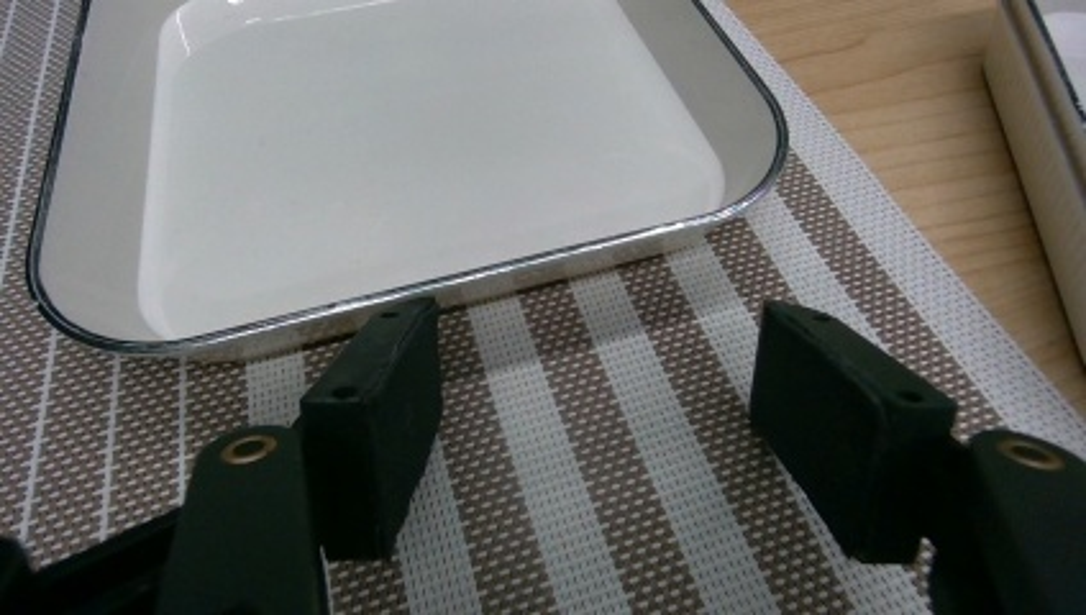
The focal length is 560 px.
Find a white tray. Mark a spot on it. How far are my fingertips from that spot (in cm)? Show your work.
Where the fingertips would meet: at (591, 346), depth ≈ 11.4 cm
White tray: at (423, 155), depth ≈ 14.0 cm
Forward = object depth - fingertip depth = 14.0 - 11.4 = 2.6 cm
Right of the fingertips ≈ -4.0 cm
Down from the fingertips ≈ -4.6 cm
Distance = √(forward² + right² + down²) = √(2.6² + (-4.0)² + (-4.6)²) = 6.6 cm
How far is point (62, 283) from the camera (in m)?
0.101
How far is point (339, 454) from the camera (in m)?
0.063
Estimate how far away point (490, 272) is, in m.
0.105
